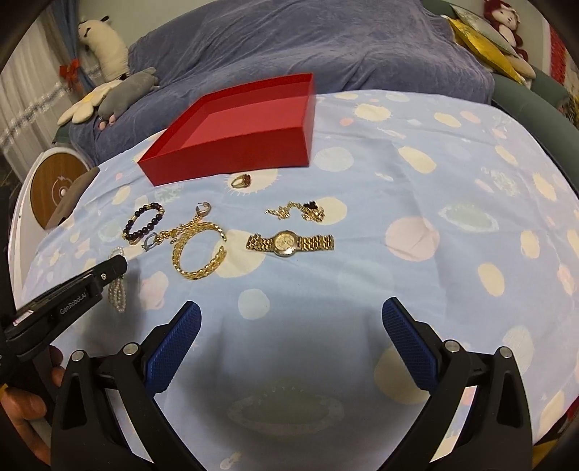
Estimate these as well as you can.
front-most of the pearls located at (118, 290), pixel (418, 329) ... Pixel (418, 329).
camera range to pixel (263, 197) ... 22 cm.
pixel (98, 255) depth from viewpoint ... 22 cm.
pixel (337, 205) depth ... 20 cm.
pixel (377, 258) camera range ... 16 cm.
